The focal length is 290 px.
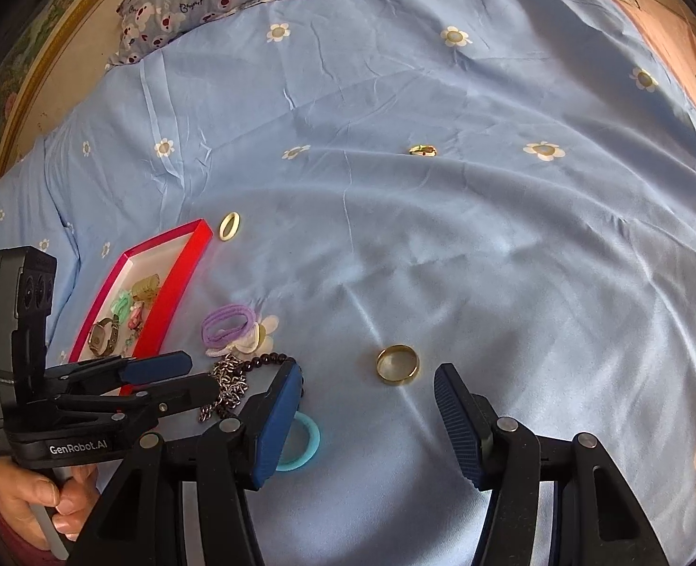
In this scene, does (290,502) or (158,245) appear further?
(158,245)

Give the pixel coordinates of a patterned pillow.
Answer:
(217, 0)

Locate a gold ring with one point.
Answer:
(398,364)

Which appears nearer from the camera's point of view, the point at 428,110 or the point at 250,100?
the point at 428,110

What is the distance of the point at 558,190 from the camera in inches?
6.66

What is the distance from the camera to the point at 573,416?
0.090 metres

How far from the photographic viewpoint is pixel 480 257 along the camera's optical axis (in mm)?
177

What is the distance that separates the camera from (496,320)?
0.464 ft

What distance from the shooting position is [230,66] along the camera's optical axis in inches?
16.86

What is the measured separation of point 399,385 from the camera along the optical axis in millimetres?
141

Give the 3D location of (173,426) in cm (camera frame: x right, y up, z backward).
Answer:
(-13.3, -10.5, -17.1)

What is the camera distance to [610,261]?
0.429 ft

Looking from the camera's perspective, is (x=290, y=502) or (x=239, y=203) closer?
(x=290, y=502)

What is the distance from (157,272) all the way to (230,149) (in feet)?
0.901

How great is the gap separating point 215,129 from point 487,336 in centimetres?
58.3

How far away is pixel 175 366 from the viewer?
188 millimetres

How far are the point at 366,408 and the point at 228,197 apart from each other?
355 millimetres

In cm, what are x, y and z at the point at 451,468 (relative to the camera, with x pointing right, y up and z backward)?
(4.3, -7.9, -10.0)

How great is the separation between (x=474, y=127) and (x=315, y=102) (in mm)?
271
